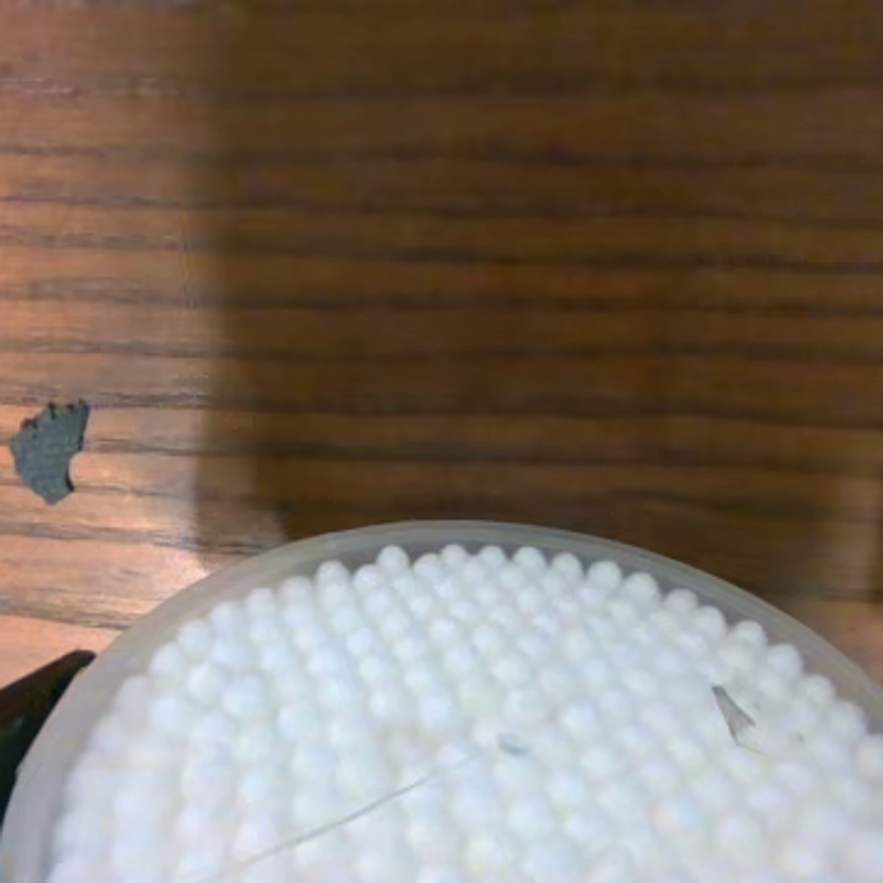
Prompt: you need to point at the frosted plastic container at column 354, row 548 - up or down in your camera picture?
Response: Up.

